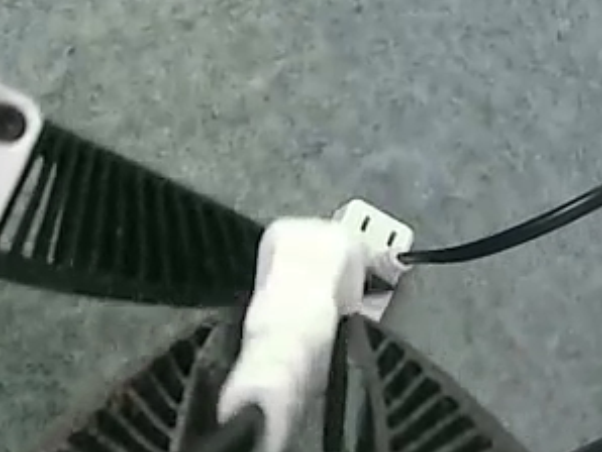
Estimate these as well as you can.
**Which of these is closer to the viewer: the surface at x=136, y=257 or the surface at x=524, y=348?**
The surface at x=136, y=257.

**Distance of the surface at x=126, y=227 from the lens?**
14.0 cm.

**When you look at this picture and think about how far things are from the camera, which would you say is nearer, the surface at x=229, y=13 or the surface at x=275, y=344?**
The surface at x=275, y=344.

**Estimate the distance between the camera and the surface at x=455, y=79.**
42.1 cm.

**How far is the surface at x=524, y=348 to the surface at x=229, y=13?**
19.0 cm.

